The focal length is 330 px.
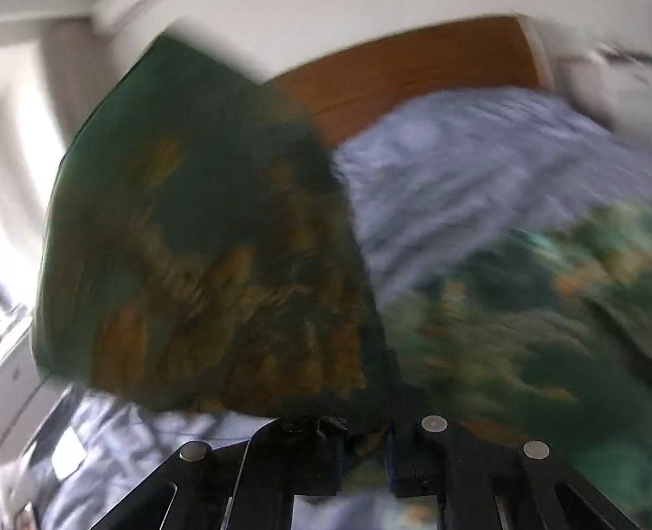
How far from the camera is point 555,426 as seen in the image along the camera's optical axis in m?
0.179

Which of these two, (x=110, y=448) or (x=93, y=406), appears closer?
(x=110, y=448)

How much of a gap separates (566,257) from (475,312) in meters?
0.149

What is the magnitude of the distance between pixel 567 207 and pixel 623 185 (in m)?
0.181

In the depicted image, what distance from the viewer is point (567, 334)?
0.249m

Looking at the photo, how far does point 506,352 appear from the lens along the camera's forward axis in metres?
0.264

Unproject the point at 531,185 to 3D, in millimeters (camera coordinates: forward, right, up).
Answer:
(606, 434, 175)

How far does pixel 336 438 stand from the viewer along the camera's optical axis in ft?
0.267

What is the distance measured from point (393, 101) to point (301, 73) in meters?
0.531

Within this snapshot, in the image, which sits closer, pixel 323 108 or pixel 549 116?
pixel 549 116

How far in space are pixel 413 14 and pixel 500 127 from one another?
97.2cm

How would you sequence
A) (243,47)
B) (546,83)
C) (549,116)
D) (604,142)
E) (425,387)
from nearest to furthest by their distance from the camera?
(425,387), (604,142), (549,116), (546,83), (243,47)

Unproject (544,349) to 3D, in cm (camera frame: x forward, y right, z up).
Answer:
(24.6, 19.3, -7.5)

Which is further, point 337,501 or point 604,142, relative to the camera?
point 604,142

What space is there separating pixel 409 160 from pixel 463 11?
1154 mm

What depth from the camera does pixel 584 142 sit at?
753 mm

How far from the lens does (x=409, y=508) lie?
6.82 inches

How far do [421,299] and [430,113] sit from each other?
1169 mm

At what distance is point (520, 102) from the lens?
43.98 inches

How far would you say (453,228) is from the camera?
0.552 metres

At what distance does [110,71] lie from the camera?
1893 mm

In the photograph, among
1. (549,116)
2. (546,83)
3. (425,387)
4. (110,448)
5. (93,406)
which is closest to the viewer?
(425,387)

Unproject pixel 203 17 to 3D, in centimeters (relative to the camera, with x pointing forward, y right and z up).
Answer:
(163.5, -84.5, 160.3)
